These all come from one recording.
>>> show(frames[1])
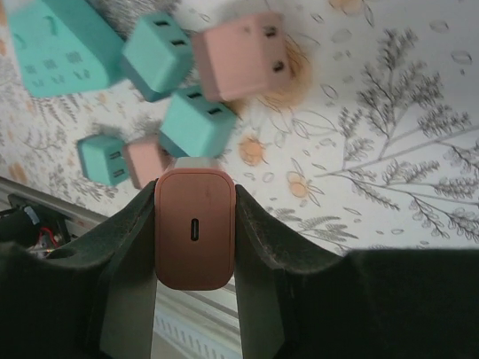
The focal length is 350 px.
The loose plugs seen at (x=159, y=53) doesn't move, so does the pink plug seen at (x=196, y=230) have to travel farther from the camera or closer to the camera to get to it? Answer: Farther.
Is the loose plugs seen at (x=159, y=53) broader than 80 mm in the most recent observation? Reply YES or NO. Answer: NO.
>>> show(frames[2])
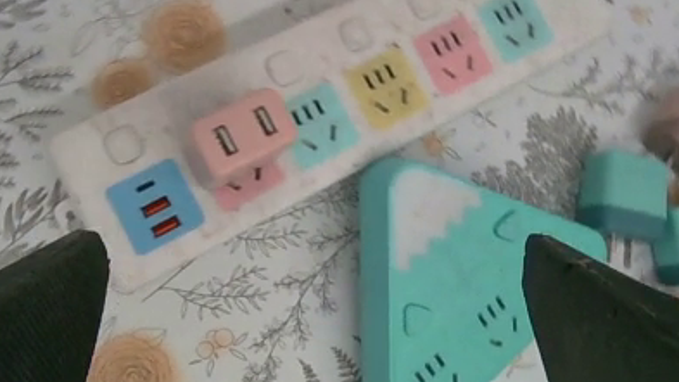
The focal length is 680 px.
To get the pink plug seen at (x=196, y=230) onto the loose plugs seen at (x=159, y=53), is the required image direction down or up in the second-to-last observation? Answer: Up.
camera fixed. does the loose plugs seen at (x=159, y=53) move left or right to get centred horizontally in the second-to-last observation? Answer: Right.
